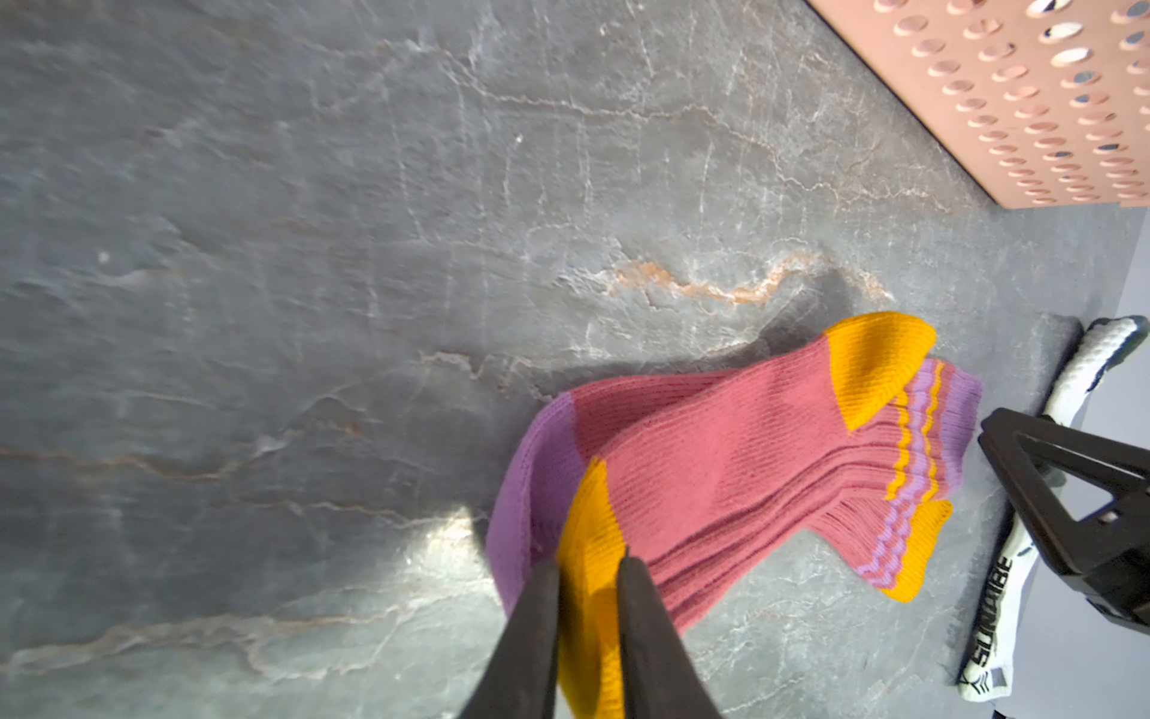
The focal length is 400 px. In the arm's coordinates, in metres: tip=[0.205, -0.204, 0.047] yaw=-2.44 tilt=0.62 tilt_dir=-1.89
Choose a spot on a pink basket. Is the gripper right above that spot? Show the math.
Pink basket: pixel (1024, 81)
Going straight down, the gripper lands at: (523, 515)
Gap right in the image: about 0.189 m
Gap up in the image: about 0.137 m
Image right, in the arm's axes = (cos(yaw), sin(yaw)) = (cos(-2.44), sin(-2.44)) = (-0.764, -0.645)
Image up, in the arm's axes = (-sin(yaw), cos(yaw)) = (0.645, -0.764)
Move = gap right * image right + gap up * image up = 0.189 * (-0.764, -0.645) + 0.137 * (0.645, -0.764) = (-0.056, -0.227) m
Target = tip + move = (0.205, -0.204) + (-0.056, -0.227) = (0.149, -0.431) m
Distance to move = sqrt((-0.056)^2 + (-0.227)^2) = 0.234 m
Lined up (within 0.02 m)? 0.234 >= 0.02, so no
